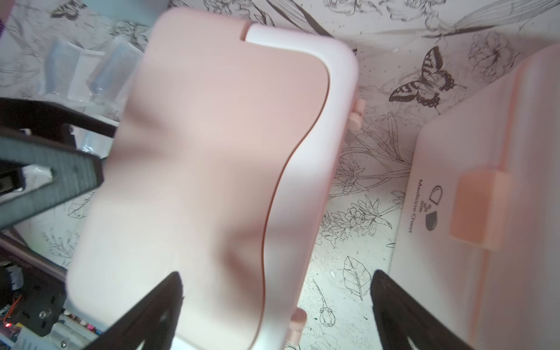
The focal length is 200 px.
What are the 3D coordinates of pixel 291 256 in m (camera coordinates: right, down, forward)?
(0.010, 0.047, 0.118)

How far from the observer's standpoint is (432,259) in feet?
0.548

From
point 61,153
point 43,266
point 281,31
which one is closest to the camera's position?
point 61,153

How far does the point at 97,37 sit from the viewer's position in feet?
1.142

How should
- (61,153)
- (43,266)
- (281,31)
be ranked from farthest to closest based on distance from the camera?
(43,266), (281,31), (61,153)

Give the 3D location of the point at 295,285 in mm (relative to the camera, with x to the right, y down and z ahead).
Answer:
(13, 65, 120)

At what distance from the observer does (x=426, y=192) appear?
0.658ft

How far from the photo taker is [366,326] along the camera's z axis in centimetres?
24.2

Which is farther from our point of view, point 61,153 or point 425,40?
point 425,40

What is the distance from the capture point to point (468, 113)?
16.7 centimetres

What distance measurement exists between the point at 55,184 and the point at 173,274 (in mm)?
66

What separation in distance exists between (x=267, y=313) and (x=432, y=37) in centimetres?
36.2

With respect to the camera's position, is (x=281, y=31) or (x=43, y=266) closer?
(x=281, y=31)

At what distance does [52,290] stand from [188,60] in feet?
1.323

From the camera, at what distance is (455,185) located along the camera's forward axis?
161 millimetres

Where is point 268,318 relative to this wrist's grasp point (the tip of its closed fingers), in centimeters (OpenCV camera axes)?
(-0.4, 3.1, 2.1)

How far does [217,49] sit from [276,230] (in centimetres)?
12.0

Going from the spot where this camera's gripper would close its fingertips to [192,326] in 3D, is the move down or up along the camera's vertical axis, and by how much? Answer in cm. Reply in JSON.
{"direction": "down", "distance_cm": 3.6}

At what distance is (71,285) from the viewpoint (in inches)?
5.17

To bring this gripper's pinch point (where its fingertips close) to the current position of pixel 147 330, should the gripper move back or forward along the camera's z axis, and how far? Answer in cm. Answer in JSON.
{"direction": "back", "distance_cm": 2.3}

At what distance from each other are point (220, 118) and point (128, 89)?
0.294 m

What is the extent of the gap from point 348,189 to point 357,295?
12.4 cm

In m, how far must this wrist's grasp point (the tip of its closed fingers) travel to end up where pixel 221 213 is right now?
0.051

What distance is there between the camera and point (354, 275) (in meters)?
0.250

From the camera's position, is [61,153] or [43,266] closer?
[61,153]

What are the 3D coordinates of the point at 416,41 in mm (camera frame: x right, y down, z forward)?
(194, -165, 268)

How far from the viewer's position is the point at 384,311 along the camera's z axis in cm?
8.5
